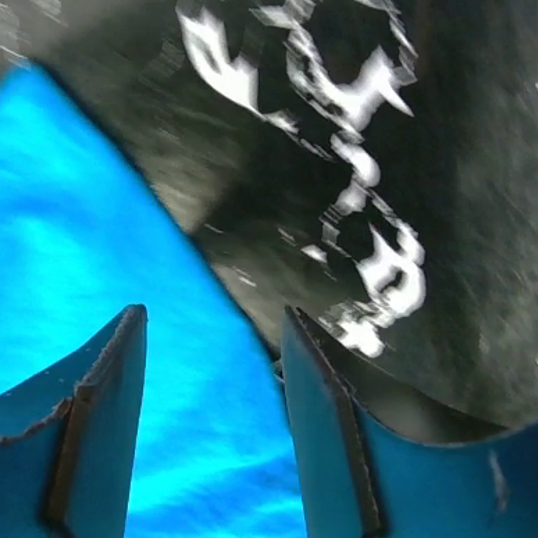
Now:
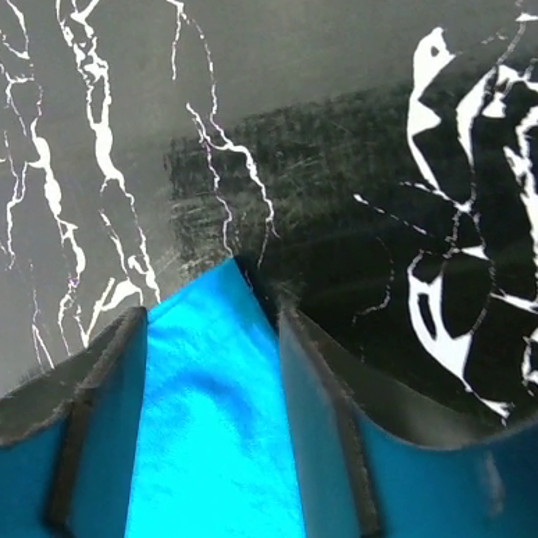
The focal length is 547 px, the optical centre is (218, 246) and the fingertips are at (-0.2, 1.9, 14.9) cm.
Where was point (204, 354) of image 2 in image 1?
[25, 177]
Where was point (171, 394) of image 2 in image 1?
out of view
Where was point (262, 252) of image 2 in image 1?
[56, 46]
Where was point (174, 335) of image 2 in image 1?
out of view
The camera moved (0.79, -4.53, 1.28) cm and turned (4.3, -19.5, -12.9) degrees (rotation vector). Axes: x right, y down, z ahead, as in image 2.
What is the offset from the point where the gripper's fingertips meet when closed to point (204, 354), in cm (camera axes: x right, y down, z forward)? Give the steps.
In image 1: (25, 177)
Lens distortion: small
Corrected for the turn = (25, 177) rotated by (-4.3, 19.5, 12.9) degrees = (232, 202)
Parallax in y = 202 − 354 = -152 px
Pixels from centre = 202 − 246 = -44 px
Depth = (focal length × move down − pixels from centre × move ahead) / parallax = (547 × (-4.53) − (-44) × 1.28) / (-152) = (-2477.91 − (-56.32)) / (-152) = -2421.59 / (-152) = 15.9 cm
Right of the camera = (x − centre x) × depth / focal length = (204 − 218) × 15.9 / 547 = -0.4 cm
Down from the camera = (y − centre y) × depth / focal length = (354 − 246) × 15.9 / 547 = 3.1 cm
From the fingertips = (right, down, depth) − fingertips = (-0.4, 3.1, 15.9) − (-0.2, 1.9, 14.9) = (-0.2, 1.2, 1.0) cm
Would closing now pinch that exact spot? maybe
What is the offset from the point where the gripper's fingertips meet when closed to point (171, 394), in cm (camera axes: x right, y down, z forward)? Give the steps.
In image 1: out of view, so can't triangulate
Depth by eye ≈ 17.7 cm
Right of the camera = (x − centre x) × depth / focal length = (171 − 218) × 17.7 / 547 = -1.5 cm
Down from the camera = (y − centre y) × depth / focal length = (394 − 246) × 17.7 / 547 = 4.8 cm
From the fingertips = (right, down, depth) − fingertips = (-1.5, 4.8, 17.7) − (-0.2, 1.9, 14.9) = (-1.3, 2.9, 2.8) cm
Would closing now pinch that exact spot? no
